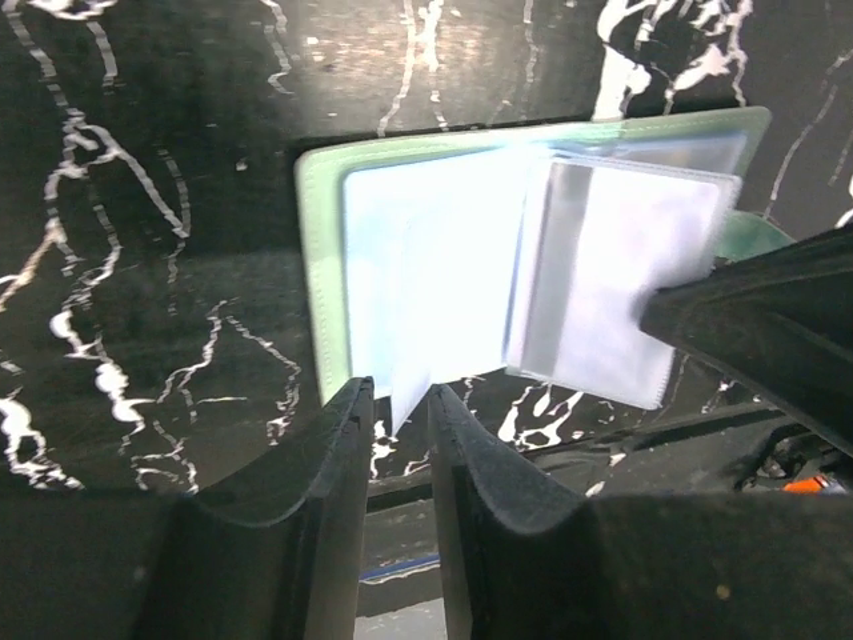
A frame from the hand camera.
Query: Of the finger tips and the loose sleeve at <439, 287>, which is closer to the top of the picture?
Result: The loose sleeve at <439, 287>.
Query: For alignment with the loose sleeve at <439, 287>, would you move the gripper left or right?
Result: Right.
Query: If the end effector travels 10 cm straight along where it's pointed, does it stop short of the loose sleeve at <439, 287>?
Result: No.
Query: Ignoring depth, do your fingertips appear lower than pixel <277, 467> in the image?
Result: No.
